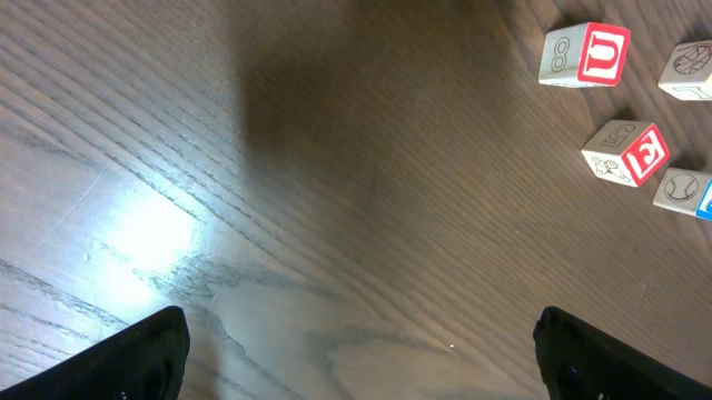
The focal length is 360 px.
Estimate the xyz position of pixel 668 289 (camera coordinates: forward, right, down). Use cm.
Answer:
(30.9, 26.8, 7.7)

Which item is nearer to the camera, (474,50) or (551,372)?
(551,372)

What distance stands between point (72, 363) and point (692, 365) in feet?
1.595

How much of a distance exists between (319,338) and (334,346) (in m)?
0.012

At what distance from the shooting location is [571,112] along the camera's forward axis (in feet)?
0.779

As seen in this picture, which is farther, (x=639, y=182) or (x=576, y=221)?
(x=576, y=221)

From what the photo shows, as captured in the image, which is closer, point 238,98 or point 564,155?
point 238,98

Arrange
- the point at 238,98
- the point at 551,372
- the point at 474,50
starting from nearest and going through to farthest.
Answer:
the point at 551,372 < the point at 238,98 < the point at 474,50

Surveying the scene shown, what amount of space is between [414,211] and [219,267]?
0.120m

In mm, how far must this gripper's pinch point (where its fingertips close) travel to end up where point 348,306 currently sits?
141

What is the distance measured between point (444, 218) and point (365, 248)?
0.181 feet

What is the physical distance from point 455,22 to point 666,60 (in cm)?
16.4

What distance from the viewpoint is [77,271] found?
18.6 centimetres

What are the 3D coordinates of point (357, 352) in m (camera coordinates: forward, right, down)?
(0.244, -0.001, 0.103)

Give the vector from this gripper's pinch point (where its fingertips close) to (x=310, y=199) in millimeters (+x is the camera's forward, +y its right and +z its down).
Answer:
(112, -26, -35)

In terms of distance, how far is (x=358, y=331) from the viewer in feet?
0.786

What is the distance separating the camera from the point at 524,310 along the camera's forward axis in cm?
27.3

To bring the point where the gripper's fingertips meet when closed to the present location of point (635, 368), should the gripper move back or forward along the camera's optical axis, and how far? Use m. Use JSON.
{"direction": "back", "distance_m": 0.032}

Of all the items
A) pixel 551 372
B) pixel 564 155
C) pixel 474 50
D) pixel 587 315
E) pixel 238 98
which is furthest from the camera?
pixel 587 315

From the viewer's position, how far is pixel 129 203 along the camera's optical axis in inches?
7.24

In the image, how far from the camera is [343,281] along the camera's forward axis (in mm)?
227

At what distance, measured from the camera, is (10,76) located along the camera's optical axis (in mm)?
158

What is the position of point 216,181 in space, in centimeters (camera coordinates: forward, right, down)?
(19.2, -7.6, -1.0)

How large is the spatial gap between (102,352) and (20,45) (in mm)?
164

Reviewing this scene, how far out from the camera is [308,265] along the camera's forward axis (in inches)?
8.58

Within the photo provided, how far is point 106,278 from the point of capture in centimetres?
19.0

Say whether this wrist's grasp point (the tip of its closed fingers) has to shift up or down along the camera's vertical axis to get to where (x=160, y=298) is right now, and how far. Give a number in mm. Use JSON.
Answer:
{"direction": "down", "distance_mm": 21}
